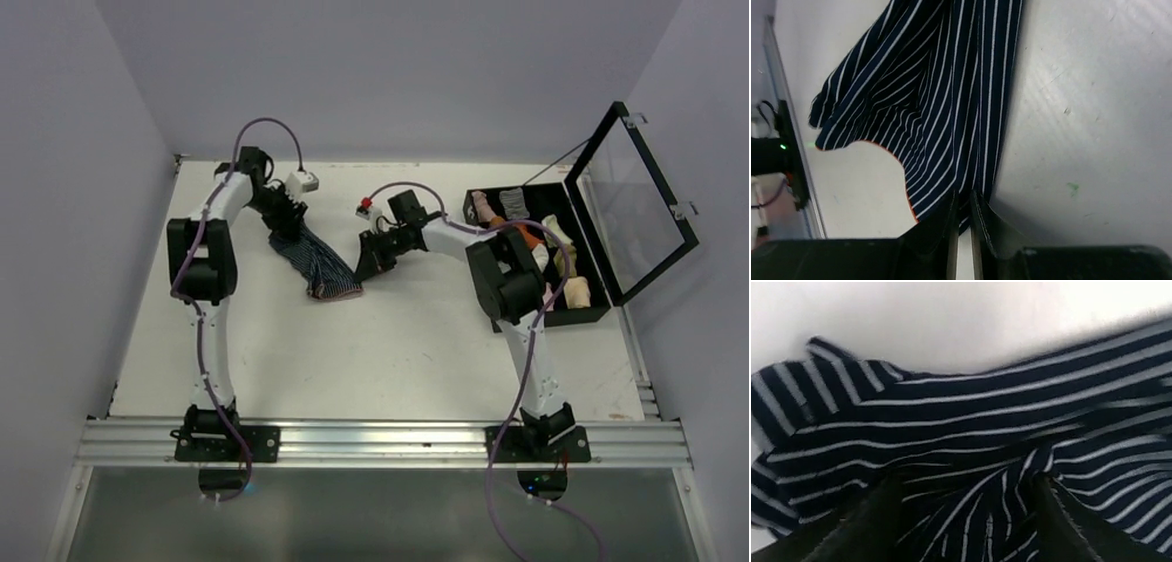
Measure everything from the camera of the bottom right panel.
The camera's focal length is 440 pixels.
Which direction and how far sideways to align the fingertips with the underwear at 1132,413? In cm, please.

5.9 cm right.

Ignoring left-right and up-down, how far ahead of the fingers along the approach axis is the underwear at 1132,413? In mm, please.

22 mm.

